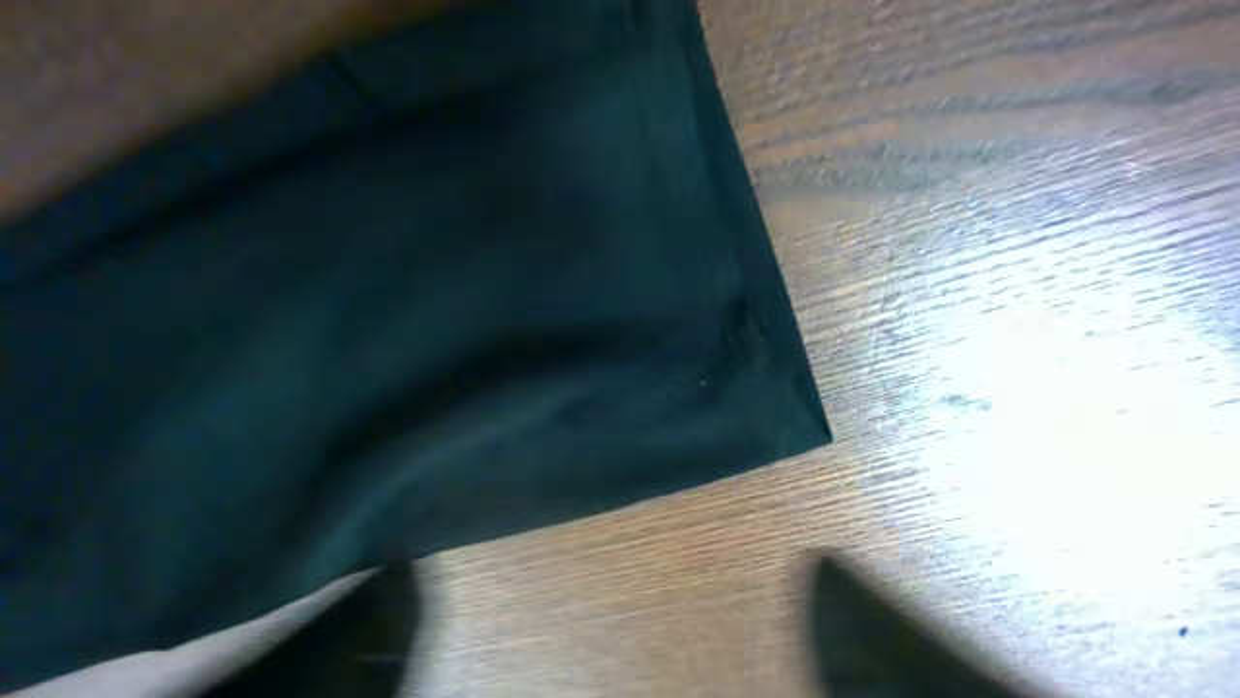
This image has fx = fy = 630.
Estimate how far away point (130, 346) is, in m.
0.169
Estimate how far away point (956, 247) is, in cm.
14.4
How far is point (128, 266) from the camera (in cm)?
16.0
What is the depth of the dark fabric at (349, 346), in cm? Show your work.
True size ~ 13.1 cm
Edges: (271, 91), (413, 555)
Size in pixels = sqrt((413 - 271)**2 + (555 - 91)**2) = 485 px
Distance from the camera = focal length * true size / size in pixels = 630 * 13.1 / 485 = 17.0 cm
